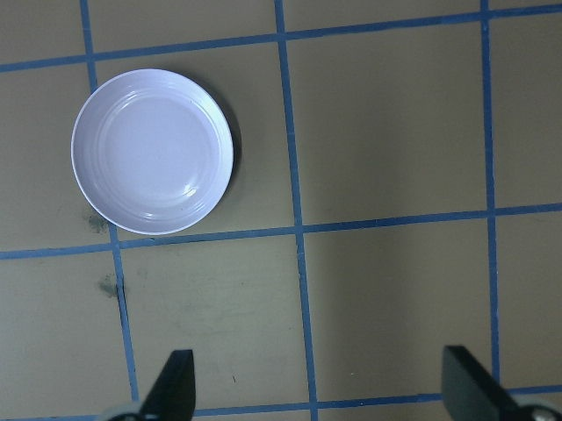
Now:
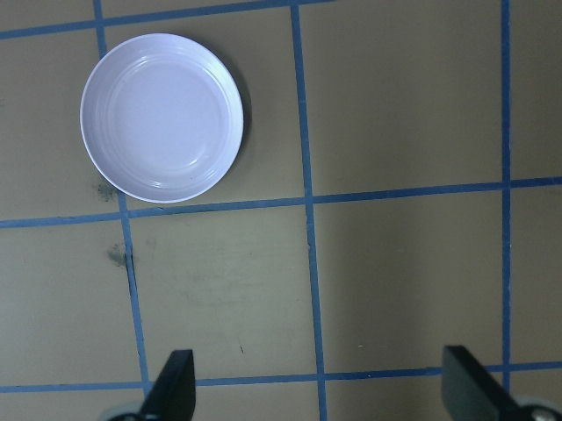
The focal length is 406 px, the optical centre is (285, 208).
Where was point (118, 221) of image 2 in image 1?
[110, 252]
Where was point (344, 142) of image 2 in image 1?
[333, 172]
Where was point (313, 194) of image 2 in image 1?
[303, 223]
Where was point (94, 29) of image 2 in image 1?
[85, 63]
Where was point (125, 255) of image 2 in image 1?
[116, 286]
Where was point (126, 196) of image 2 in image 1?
[117, 228]
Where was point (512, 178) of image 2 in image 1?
[497, 206]
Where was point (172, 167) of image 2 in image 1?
[163, 199]
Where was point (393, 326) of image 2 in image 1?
[384, 353]
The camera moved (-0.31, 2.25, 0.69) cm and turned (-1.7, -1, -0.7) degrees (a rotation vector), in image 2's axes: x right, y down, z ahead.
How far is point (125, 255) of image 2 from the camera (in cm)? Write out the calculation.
In image 1: (116, 286)
Lens distortion: small
Without the rotation = (116, 286) rotated by (1.7, 1, 0.7) degrees = (124, 271)
Disparity in y = 271 - 255 = 16 px
Pixels from centre = 271 - 208 = 63 px
Depth = (focal length × move down - pixels from centre × move ahead) / disparity = (406 × 2.25 - 63 × 0.69) / 16 = (913.5 - 43.47) / 16 = 870.03 / 16 = 54.4 cm
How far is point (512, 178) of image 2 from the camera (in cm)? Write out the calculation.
In image 1: (497, 206)
Lens distortion: small
Without the rotation = (497, 206) rotated by (1.7, 1, 0.7) degrees = (506, 197)
Disparity in y = 197 - 178 = 19 px
Pixels from centre = 197 - 208 = -11 px
Depth = (focal length × move down - pixels from centre × move ahead) / disparity = (406 × 2.25 - (-11) × 0.69) / 19 = (913.5 - (-7.59)) / 19 = 921.09 / 19 = 48.5 cm
